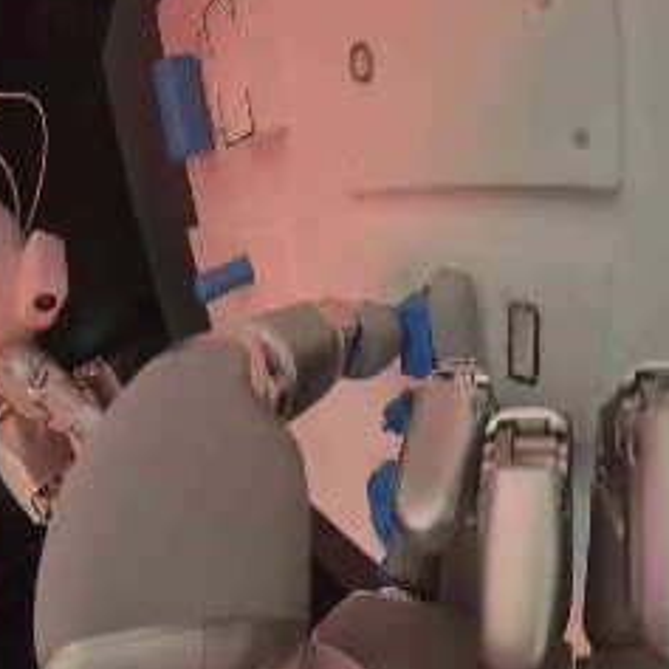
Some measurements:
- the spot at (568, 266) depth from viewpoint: 0.098 m
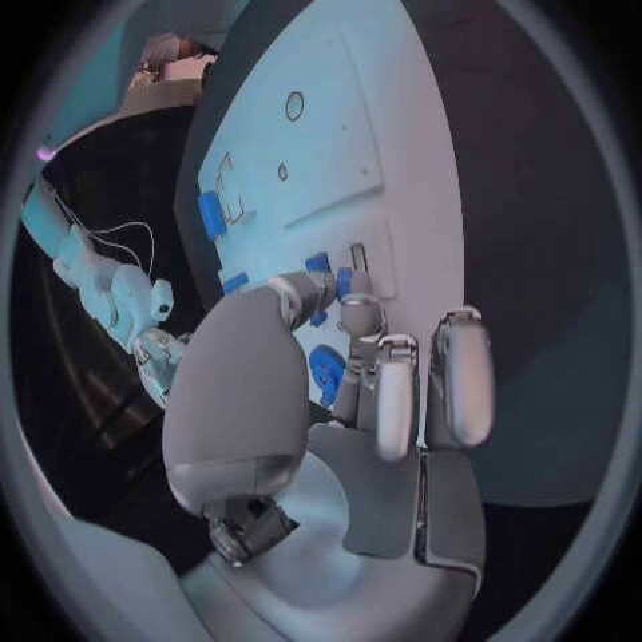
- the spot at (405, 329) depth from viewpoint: 0.143 m
